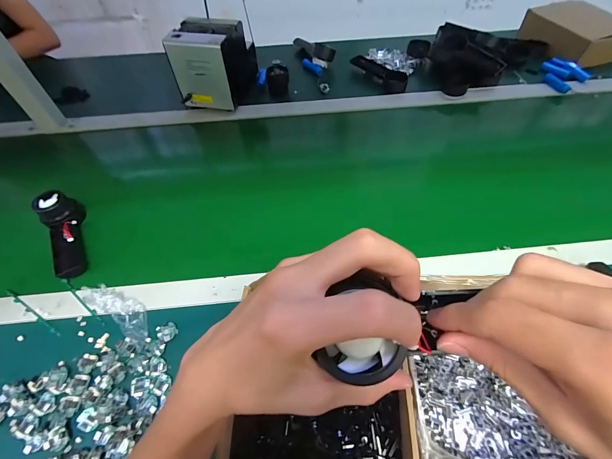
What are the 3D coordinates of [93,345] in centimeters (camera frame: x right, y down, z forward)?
(-28.6, 15.6, 41.2)

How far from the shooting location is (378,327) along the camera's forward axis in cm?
11.2

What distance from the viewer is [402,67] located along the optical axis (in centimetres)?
81.2

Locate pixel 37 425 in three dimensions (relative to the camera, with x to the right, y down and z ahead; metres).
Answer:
(-0.315, 0.230, 0.359)

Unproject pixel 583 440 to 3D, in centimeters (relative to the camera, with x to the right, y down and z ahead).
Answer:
(10.7, 8.2, 11.8)

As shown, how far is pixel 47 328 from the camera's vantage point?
0.433 metres

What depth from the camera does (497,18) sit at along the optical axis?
2122 millimetres

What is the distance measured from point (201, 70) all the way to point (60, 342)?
21.94 inches

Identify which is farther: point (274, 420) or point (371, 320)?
point (274, 420)

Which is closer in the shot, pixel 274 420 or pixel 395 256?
pixel 395 256

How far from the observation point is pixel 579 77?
0.789m

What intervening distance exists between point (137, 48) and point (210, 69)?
146.8 centimetres

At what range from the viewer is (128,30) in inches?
72.43

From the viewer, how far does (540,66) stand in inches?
32.50

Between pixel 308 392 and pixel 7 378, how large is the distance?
18.26 inches

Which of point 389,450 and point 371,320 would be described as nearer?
point 371,320

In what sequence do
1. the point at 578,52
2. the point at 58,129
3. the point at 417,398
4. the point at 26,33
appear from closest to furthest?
the point at 417,398, the point at 58,129, the point at 578,52, the point at 26,33

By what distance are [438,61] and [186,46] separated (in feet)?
1.918

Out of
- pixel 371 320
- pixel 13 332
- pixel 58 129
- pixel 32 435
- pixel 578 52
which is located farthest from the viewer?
pixel 578 52

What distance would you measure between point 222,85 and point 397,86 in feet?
1.389

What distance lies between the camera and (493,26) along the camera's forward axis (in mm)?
2155

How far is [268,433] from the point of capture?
32.9cm

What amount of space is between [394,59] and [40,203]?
87.5 centimetres
